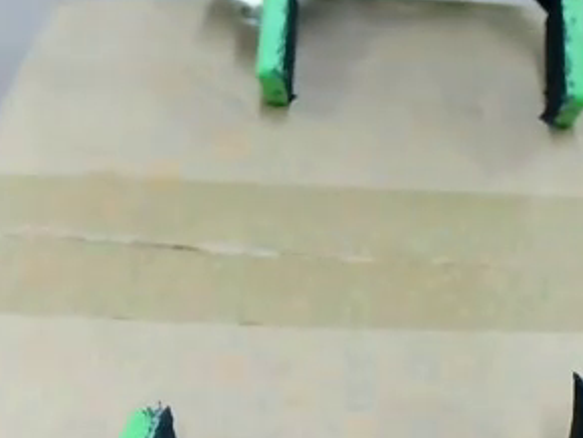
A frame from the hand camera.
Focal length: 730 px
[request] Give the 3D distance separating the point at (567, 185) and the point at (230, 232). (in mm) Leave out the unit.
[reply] 101
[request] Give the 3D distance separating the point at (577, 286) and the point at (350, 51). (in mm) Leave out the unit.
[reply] 114
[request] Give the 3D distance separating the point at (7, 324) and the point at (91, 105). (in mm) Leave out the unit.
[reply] 87
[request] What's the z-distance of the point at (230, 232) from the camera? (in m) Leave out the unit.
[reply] 0.194
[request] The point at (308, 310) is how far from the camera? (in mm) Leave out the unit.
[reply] 172
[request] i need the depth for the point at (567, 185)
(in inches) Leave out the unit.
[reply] 8.2
